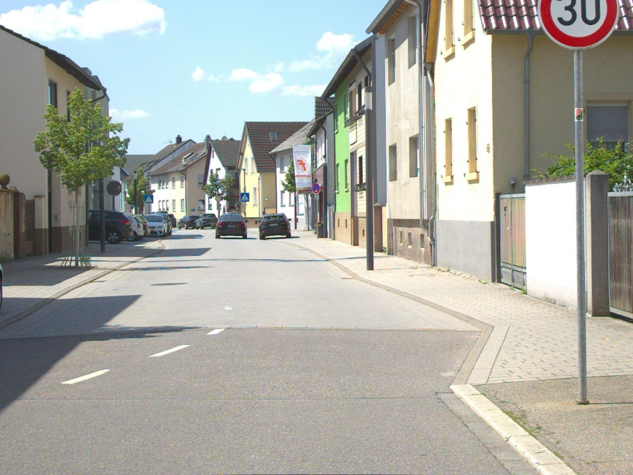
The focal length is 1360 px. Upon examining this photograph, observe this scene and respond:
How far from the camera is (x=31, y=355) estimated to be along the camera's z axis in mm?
14190

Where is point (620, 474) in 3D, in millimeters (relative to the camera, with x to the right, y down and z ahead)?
(1716, 1331, 7671)

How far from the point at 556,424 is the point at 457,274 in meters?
19.1

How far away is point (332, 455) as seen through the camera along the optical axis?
852 cm

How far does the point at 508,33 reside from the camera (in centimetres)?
2563

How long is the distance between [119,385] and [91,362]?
1758mm

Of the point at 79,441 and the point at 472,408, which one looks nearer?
the point at 79,441

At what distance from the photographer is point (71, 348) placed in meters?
14.8

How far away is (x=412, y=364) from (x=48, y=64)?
37263mm

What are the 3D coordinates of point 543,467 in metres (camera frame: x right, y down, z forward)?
(1.33, 1.34, 7.98)

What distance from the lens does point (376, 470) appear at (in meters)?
7.87

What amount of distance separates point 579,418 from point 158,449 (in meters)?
3.08

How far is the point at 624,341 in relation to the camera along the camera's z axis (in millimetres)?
14295

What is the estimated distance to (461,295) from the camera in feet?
73.4

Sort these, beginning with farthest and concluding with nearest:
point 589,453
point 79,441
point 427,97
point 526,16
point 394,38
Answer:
1. point 394,38
2. point 427,97
3. point 526,16
4. point 79,441
5. point 589,453

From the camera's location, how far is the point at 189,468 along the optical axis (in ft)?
26.2

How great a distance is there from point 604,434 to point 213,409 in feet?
10.1

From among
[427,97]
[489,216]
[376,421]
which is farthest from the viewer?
[427,97]

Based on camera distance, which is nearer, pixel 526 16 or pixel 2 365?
pixel 2 365

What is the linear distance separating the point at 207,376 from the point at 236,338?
2.62 meters

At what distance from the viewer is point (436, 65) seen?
33.9m

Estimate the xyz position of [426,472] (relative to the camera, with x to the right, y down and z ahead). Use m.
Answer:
(0.65, 1.37, 8.00)

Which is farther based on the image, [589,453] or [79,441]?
[79,441]
